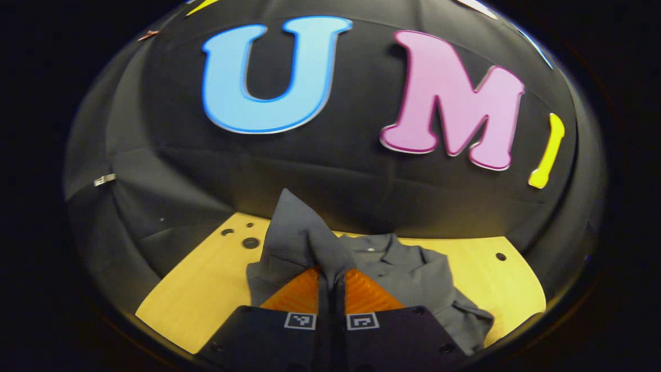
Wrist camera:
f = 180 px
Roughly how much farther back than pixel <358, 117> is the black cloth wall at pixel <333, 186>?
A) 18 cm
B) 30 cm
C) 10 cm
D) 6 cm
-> C)
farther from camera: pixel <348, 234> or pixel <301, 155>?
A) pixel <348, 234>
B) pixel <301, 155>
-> A)
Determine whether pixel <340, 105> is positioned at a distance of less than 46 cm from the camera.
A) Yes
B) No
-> A)
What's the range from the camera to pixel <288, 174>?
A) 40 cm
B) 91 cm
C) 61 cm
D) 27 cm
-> A)
